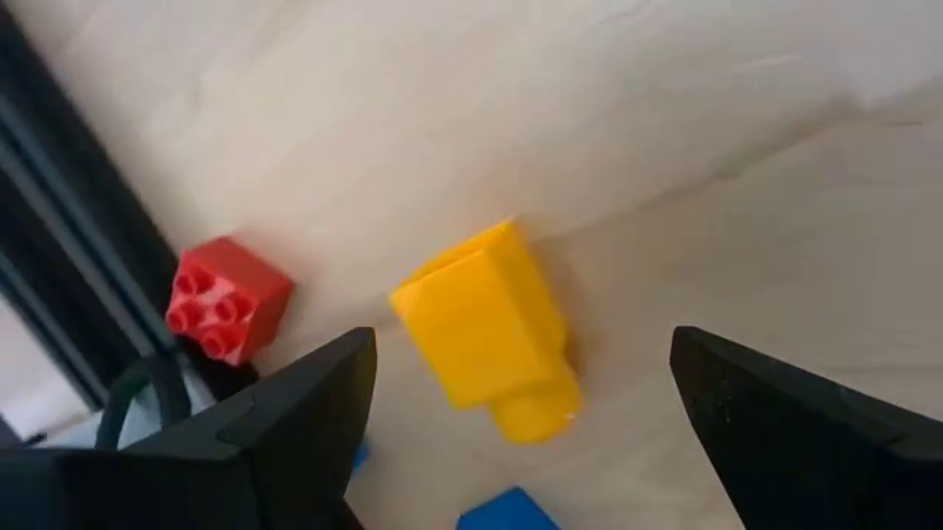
Question: Loading items starting from the right side of the image, is the red block at (230, 295) loaded before or after the tall yellow plastic block at (473, 304)?
Answer: after

Question: From the camera's view, to catch the red block at (230, 295) before it topples sideways into the tall yellow plastic block at (473, 304), put the support on its right or left side?
Answer: right

